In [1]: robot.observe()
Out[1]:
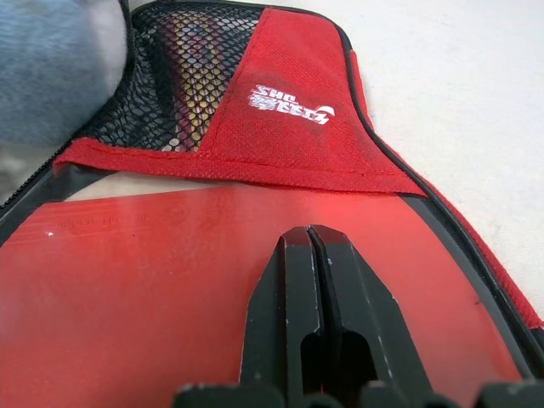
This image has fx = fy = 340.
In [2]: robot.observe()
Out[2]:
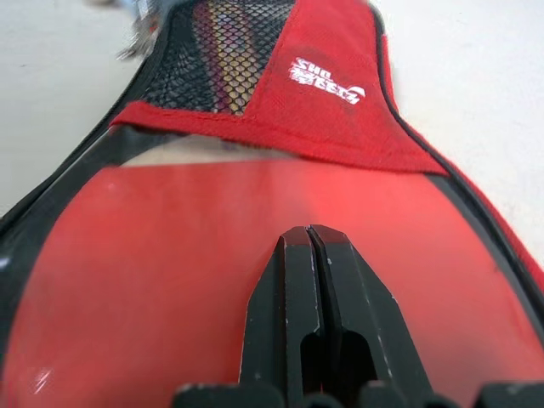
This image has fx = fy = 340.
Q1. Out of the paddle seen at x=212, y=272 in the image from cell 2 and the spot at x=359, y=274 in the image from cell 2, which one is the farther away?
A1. The paddle seen at x=212, y=272 in the image from cell 2

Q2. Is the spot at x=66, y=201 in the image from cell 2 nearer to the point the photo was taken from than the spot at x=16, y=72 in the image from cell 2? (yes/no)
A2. Yes

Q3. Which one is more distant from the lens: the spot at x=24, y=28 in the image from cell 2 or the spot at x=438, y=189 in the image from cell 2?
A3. The spot at x=24, y=28 in the image from cell 2

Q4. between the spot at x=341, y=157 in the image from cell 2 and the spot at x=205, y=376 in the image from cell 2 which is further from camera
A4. The spot at x=341, y=157 in the image from cell 2

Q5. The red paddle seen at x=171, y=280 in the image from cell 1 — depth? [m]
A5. 0.099 meters

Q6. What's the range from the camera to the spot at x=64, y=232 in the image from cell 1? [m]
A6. 0.101 meters

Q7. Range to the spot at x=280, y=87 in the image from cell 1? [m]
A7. 0.145 meters

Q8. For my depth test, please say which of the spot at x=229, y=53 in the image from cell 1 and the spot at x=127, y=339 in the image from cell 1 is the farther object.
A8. The spot at x=229, y=53 in the image from cell 1

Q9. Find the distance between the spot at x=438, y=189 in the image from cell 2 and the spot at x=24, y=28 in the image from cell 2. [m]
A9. 0.222 meters

